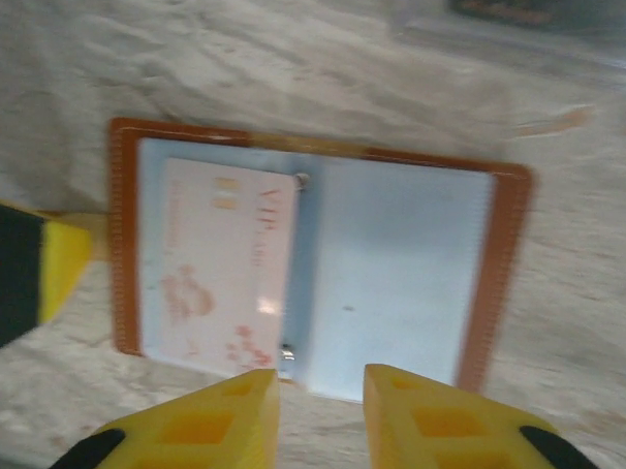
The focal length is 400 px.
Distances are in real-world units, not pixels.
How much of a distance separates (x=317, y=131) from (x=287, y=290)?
0.061 m

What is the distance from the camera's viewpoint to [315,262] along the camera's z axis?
148 millimetres

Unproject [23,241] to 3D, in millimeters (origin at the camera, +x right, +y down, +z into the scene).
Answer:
(-88, 2, 122)

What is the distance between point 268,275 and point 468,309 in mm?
77

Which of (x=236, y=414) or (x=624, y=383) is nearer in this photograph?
(x=236, y=414)

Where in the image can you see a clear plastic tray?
(523,26)

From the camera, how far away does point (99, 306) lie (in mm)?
186

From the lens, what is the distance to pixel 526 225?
145 millimetres

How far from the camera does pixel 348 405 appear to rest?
0.176 meters

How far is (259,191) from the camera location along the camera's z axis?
14.8cm

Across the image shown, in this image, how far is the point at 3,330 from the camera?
0.122 meters

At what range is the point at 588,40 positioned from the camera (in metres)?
0.128

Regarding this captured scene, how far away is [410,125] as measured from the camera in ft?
0.473

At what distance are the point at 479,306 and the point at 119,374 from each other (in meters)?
0.167

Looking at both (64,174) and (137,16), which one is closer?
(137,16)

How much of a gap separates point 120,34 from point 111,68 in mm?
13

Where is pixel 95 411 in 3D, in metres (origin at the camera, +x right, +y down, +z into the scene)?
(-0.109, 0.089, 0.202)

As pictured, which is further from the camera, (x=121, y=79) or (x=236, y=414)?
(x=121, y=79)
